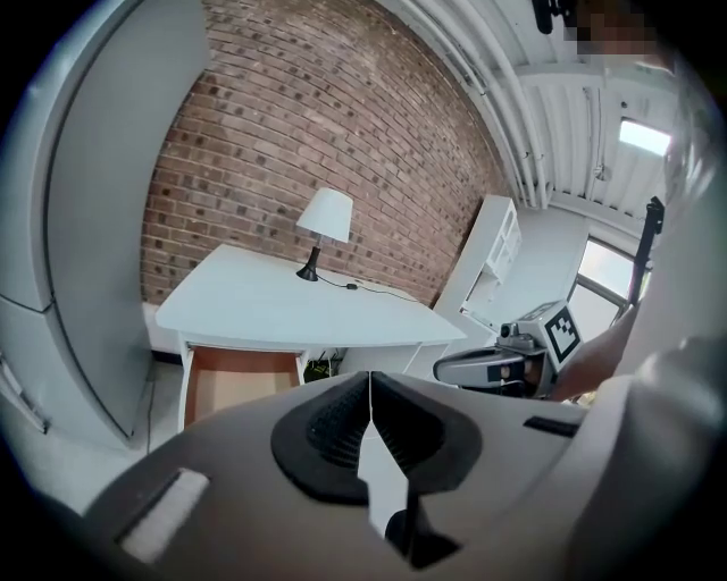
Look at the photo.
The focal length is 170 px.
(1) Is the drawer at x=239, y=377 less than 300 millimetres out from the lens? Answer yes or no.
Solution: no
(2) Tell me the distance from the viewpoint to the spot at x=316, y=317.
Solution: 462 millimetres
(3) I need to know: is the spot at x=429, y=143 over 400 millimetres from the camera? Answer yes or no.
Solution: yes
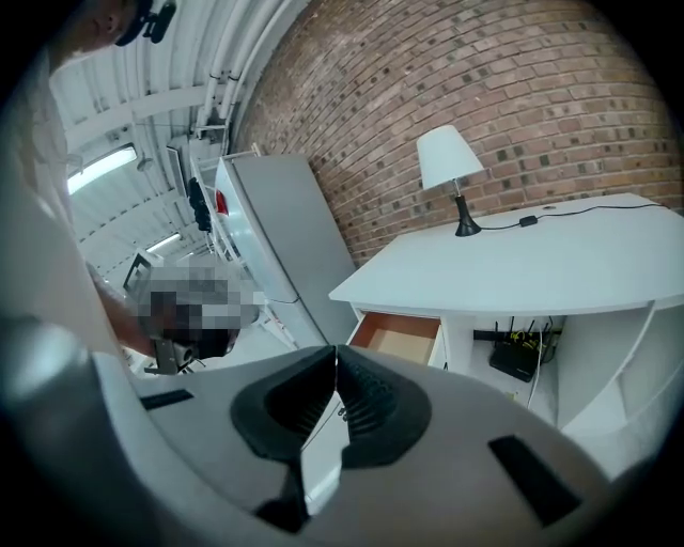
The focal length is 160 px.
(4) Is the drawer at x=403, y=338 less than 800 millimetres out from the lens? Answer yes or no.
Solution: yes
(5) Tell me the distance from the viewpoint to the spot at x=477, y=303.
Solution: 230 millimetres
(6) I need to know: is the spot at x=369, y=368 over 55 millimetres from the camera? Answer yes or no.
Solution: yes
